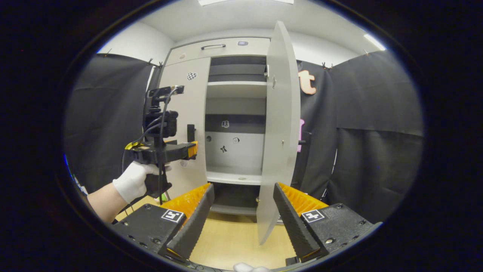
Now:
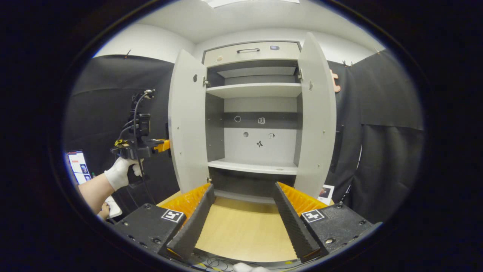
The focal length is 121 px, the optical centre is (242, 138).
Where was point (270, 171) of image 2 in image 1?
[231, 181]
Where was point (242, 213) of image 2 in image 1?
[208, 222]
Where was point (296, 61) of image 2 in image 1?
[264, 57]
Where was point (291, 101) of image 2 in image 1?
[259, 103]
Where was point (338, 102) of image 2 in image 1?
[312, 105]
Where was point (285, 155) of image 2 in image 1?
[251, 161]
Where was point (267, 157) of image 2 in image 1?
[232, 163]
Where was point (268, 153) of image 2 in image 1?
[232, 159]
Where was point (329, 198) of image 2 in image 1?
hidden
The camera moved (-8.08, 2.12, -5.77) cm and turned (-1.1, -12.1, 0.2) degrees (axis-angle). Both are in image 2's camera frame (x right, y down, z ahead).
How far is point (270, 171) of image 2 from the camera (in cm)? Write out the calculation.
In image 1: (231, 181)
Lens distortion: too large to triangulate
Estimated depth ~ 55.8 cm
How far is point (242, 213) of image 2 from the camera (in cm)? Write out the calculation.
In image 1: (208, 222)
Lens distortion: too large to triangulate
Estimated depth ~ 64.5 cm
